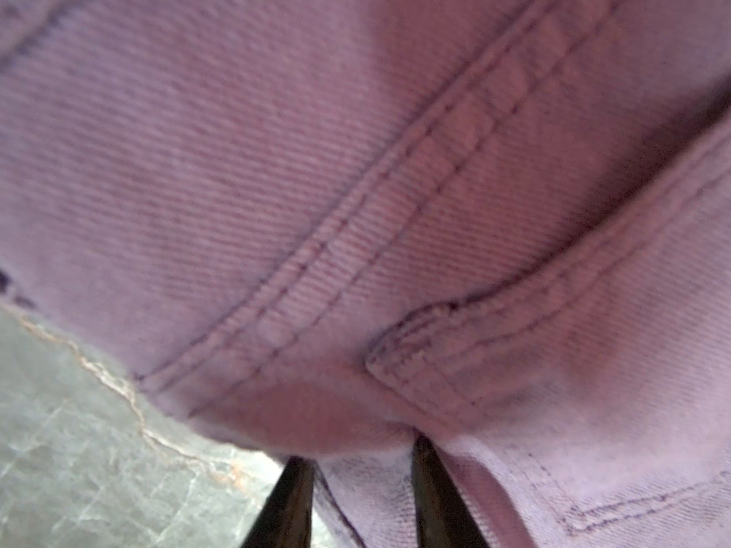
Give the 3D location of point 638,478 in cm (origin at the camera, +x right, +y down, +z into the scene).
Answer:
(8.9, 6.2, 11.3)

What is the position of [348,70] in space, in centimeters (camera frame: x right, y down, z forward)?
(-0.3, -3.5, 6.1)

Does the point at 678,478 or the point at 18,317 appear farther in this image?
the point at 678,478

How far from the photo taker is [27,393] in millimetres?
83

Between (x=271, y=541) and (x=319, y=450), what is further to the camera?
(x=319, y=450)

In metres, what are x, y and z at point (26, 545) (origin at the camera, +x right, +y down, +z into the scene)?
(-0.096, 0.072, 0.098)

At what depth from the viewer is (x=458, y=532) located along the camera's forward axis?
65 mm

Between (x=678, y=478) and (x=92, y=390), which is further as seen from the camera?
(x=678, y=478)

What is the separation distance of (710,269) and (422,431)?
0.265ft

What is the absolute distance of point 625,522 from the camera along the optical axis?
0.403 ft

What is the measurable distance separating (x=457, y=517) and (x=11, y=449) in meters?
0.111

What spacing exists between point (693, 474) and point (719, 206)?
0.302 ft

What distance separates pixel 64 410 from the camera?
0.086m

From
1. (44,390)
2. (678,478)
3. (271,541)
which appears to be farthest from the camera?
(678,478)

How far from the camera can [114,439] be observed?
91 mm

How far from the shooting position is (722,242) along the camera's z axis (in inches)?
3.21

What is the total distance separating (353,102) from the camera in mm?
63

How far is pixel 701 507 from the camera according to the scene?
126 mm

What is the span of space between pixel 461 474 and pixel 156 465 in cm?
8.6

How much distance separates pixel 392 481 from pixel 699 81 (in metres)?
0.117

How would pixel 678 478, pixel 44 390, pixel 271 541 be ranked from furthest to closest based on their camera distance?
pixel 678 478 > pixel 44 390 > pixel 271 541

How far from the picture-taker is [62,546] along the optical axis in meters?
0.100

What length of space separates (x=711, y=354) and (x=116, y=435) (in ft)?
0.528
